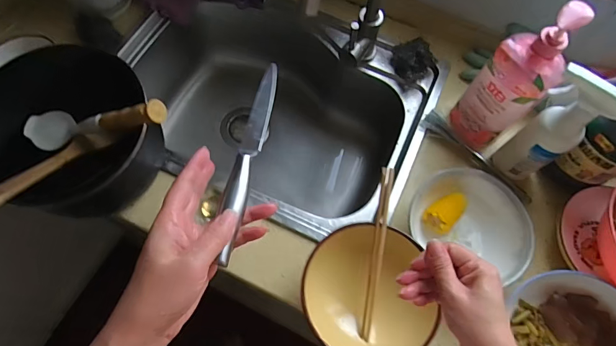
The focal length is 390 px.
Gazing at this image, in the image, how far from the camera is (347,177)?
2.667 ft

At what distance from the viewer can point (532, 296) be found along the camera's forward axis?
0.550m

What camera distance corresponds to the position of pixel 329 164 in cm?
83.5

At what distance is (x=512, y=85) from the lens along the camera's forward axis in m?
0.529

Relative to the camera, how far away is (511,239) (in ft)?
1.863

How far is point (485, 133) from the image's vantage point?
0.642 m

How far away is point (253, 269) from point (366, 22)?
439 mm

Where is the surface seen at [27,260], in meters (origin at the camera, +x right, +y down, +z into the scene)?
(-0.611, 0.190, 0.837)

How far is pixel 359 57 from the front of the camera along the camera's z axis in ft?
2.186

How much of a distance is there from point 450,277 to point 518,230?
25.3 centimetres

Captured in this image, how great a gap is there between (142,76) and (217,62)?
180mm

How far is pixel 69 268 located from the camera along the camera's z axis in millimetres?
916

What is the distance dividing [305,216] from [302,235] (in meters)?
0.038

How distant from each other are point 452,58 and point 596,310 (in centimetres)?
46.2

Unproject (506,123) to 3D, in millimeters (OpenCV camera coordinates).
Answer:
(300, -75, 583)

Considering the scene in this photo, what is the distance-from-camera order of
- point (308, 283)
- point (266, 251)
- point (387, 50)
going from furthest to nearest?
point (387, 50) → point (266, 251) → point (308, 283)

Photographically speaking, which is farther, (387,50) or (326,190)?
(326,190)

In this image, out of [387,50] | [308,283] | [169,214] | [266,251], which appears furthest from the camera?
[387,50]

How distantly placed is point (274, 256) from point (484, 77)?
41.0 cm

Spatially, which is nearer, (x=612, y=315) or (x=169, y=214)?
(x=169, y=214)

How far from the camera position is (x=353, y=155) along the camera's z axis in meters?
0.829

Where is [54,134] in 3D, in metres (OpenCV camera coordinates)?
(-0.388, -0.059, 0.589)

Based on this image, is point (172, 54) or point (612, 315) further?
point (172, 54)
